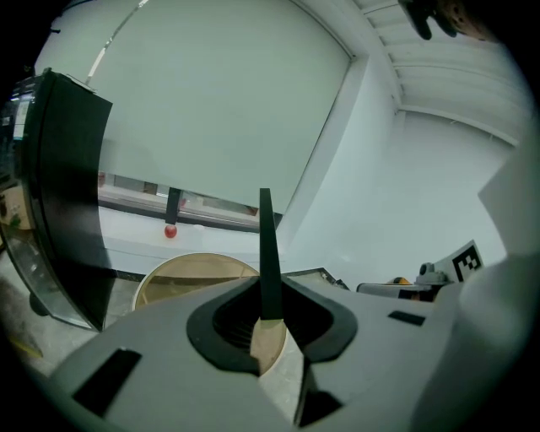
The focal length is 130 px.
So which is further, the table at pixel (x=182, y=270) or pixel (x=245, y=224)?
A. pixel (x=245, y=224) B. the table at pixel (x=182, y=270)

A. pixel (x=245, y=224)

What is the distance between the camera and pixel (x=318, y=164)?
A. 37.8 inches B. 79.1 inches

A. 37.8 inches

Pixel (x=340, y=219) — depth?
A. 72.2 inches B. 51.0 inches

B. 51.0 inches

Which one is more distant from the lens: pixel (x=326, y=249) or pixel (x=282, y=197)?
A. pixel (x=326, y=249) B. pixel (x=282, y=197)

A. pixel (x=326, y=249)

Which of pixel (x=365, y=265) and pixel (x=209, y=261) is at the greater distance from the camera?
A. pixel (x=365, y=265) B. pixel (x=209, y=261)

A. pixel (x=365, y=265)

